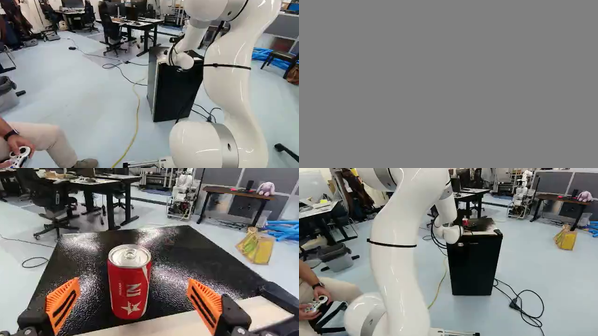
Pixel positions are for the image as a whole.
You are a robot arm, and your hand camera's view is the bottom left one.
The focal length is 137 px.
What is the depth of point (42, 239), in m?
2.01
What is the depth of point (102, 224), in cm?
259.9
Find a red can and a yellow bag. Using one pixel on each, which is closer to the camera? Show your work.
Red can: pixel (129, 284), depth ≈ 17.2 cm
Yellow bag: pixel (257, 248), depth ≈ 164.2 cm
Comparison: 17.2 < 164.2
Closer: red can
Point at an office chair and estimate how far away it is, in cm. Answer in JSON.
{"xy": [39, 187], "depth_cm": 156.8}
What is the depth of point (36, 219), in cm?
267.6
